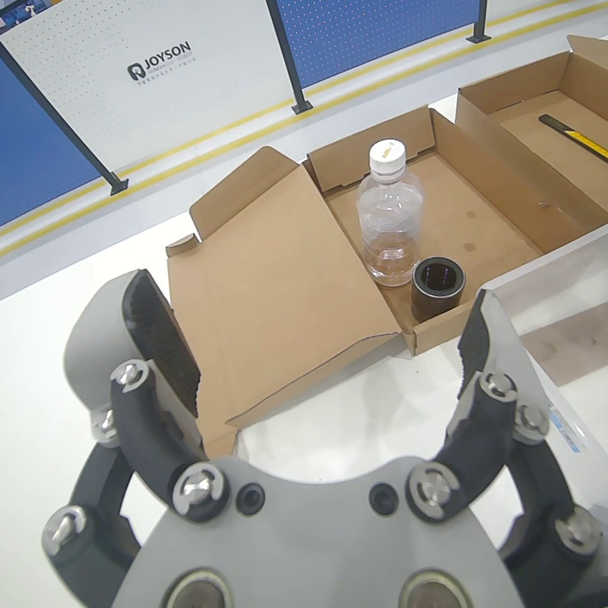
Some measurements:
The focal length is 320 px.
farther from camera (the caliper near (603, 154) vs the bottle near (389, 223)) = The caliper
grip width for the bottle near (389, 223) = 6.4 cm
spatial distance the caliper near (603, 154) to the bottle near (389, 223) = 38.1 cm
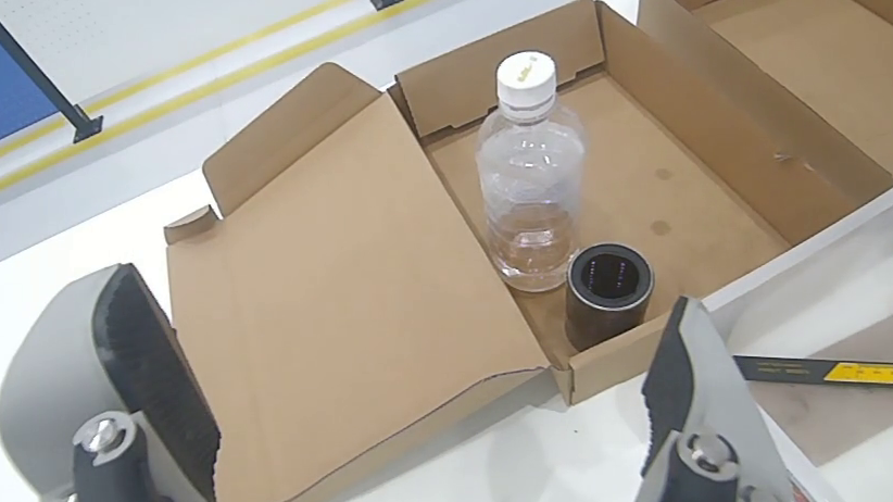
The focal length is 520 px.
grip width for the white cap near (528, 83) = 2.9 cm
